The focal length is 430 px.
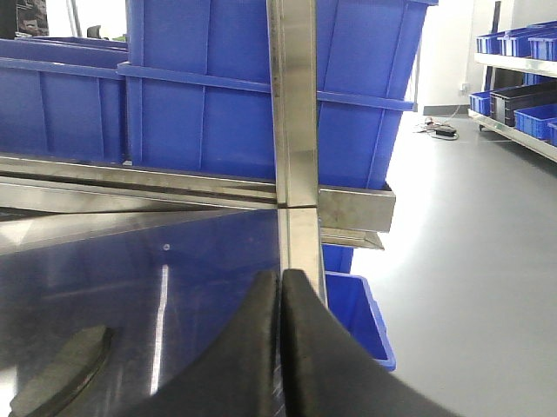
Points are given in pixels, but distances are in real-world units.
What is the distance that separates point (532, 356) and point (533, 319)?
0.240 m

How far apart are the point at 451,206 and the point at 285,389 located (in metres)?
2.979

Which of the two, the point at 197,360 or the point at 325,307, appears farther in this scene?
the point at 325,307

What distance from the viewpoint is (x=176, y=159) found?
735 millimetres

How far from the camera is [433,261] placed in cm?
222.3

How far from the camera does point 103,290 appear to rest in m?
0.455

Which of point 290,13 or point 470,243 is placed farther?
point 470,243

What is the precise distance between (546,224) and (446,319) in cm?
119.9

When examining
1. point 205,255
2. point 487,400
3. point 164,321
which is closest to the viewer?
point 164,321

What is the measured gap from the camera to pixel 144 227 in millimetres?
604

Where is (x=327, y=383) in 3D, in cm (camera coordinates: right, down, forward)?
(0.8, 2.9, 6.7)

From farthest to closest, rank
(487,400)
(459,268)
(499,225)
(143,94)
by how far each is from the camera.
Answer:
(499,225) → (459,268) → (487,400) → (143,94)

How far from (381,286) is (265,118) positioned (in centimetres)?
154.1

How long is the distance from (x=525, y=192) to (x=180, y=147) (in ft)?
9.636

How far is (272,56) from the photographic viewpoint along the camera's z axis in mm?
580

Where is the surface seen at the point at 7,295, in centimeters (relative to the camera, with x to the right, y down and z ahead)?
(-28.1, 10.5, 45.0)

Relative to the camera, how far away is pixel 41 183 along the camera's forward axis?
66.8 centimetres

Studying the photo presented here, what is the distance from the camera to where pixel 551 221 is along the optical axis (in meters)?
2.576

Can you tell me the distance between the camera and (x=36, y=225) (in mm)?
625

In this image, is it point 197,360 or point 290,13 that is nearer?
point 197,360

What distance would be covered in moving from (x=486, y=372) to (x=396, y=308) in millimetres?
435

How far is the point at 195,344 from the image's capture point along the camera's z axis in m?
0.373

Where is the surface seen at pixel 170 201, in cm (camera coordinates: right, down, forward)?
(-16.8, 1.0, 66.9)
